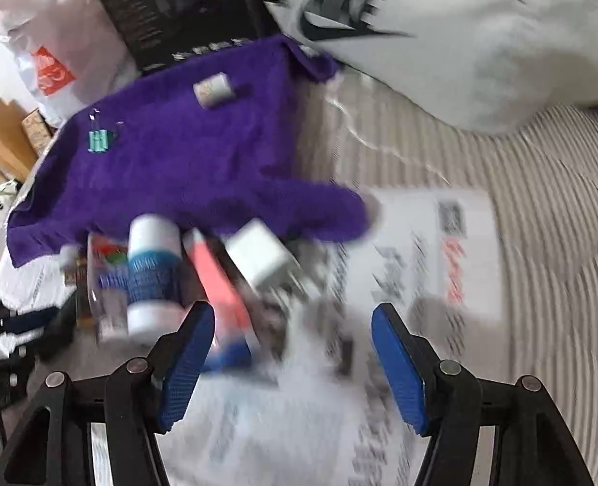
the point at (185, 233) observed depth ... 186 mm
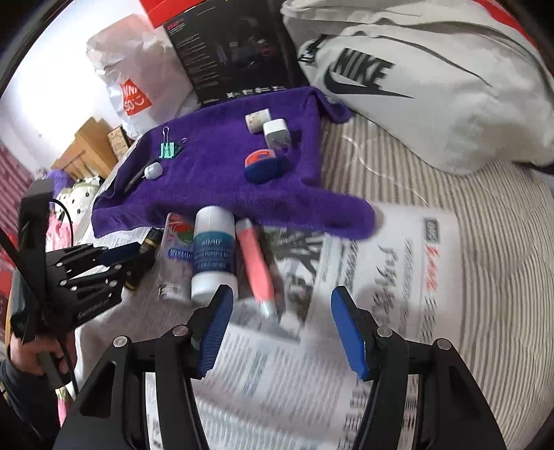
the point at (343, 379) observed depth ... 112 mm
